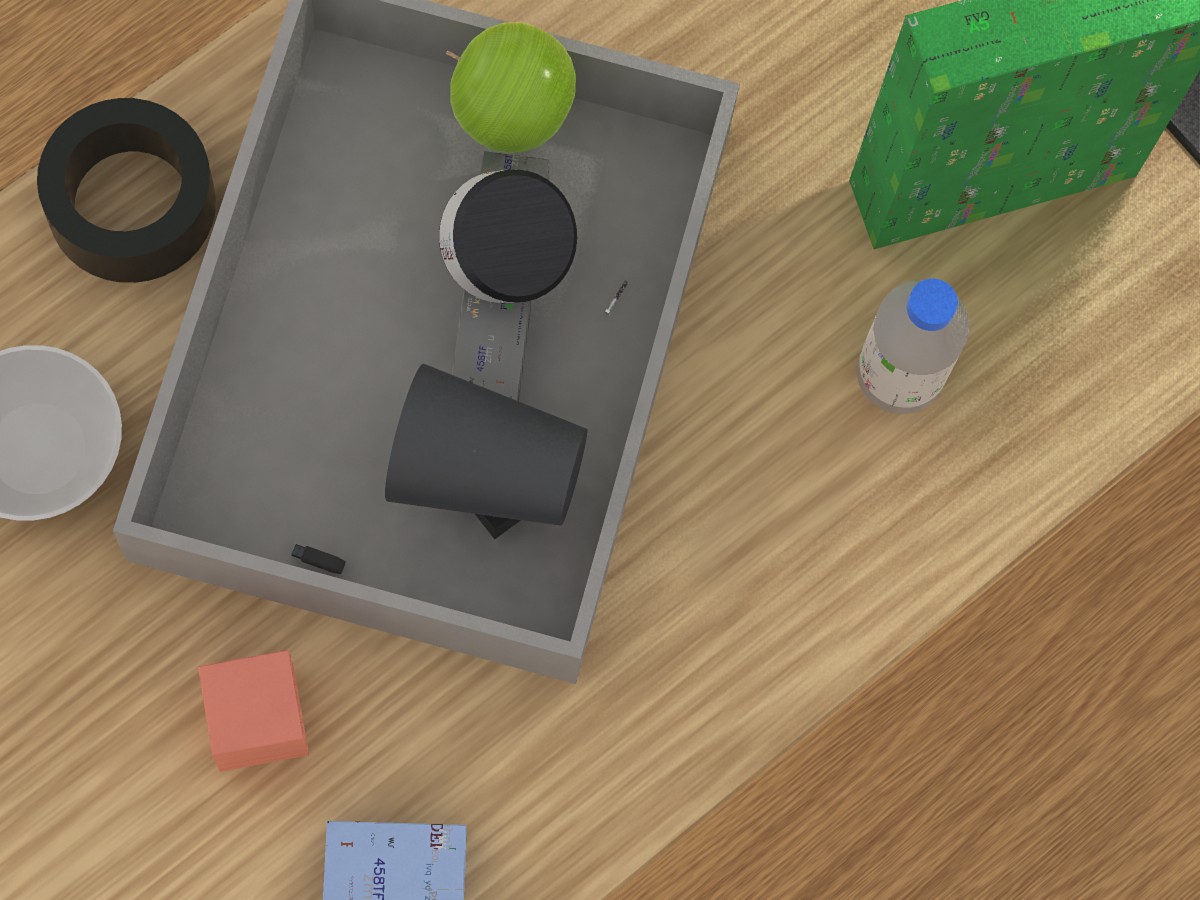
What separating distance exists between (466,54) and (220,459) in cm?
30.7

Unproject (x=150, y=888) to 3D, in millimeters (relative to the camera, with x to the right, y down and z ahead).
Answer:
(-280, 273, 1760)

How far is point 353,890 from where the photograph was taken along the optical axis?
1737 mm

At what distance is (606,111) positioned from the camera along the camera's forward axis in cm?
192.1

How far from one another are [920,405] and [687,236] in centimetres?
19.3

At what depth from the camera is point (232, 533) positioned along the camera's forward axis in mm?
1824

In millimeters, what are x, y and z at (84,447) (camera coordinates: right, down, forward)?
(-335, -2, 1835)

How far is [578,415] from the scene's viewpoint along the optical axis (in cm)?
185.8

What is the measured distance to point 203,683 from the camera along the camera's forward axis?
1741 mm

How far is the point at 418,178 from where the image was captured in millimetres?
1900

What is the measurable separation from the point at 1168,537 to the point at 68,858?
3.800 ft

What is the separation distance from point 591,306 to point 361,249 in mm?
158

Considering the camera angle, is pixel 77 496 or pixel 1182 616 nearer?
pixel 77 496

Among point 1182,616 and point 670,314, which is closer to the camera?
point 670,314

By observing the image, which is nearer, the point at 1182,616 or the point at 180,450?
the point at 180,450

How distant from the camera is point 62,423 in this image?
1.839 meters

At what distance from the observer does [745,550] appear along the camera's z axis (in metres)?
1.839
